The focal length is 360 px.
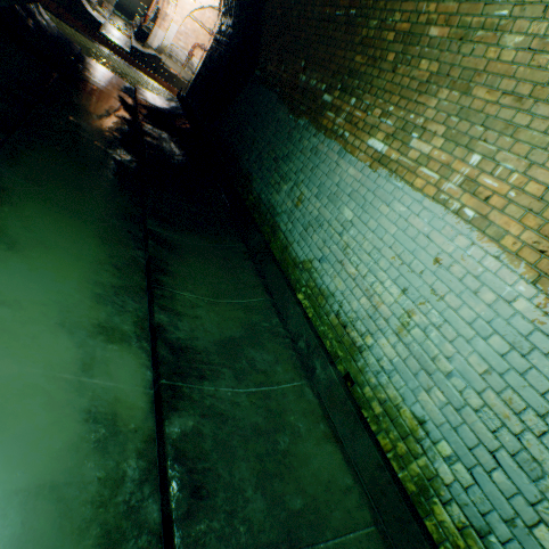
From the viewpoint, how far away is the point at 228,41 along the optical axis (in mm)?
10653

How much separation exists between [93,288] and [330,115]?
370 centimetres

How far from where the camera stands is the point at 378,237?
3559 millimetres

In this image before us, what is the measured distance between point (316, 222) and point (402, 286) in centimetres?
162

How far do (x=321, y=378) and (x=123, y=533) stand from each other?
1948 mm

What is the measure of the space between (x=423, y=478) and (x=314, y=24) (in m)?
6.48

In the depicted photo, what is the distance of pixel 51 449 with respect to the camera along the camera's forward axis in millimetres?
2022

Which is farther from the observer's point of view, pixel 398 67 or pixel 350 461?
pixel 398 67

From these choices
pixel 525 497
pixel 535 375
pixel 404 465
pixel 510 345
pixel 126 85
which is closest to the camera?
pixel 525 497

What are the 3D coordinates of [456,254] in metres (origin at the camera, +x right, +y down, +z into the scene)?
(1.43, -0.15, 2.84)

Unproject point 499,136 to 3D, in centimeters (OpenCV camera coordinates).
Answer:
(175, -107, 287)

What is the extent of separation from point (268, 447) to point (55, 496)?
140 cm

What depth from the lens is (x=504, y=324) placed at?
2391mm

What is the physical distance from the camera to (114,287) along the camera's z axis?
351cm

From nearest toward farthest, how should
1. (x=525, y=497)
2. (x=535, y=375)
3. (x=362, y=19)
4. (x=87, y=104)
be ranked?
(x=525, y=497), (x=535, y=375), (x=362, y=19), (x=87, y=104)

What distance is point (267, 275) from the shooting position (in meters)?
4.68

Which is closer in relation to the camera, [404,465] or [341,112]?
[404,465]

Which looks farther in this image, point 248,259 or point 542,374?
point 248,259

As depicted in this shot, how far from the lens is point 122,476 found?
6.98ft

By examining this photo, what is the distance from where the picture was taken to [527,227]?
249 cm

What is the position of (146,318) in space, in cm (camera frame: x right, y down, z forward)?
(-120, 42, 343)

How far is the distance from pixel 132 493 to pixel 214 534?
1.76 ft

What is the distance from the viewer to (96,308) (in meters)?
3.14
